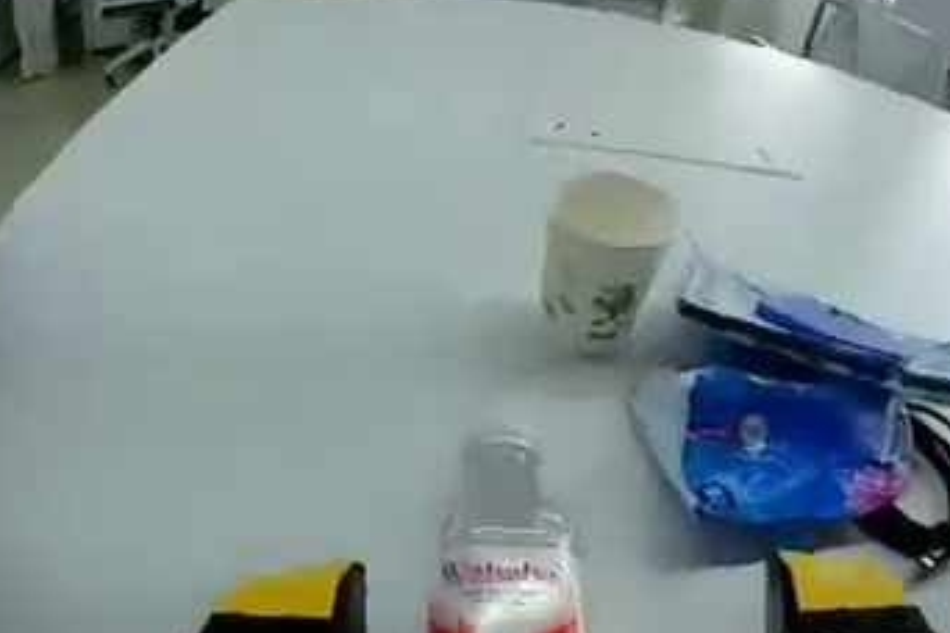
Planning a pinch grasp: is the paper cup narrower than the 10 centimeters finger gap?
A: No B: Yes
B
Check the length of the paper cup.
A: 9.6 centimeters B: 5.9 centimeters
A
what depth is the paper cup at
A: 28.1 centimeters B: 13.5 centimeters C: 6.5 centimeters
A
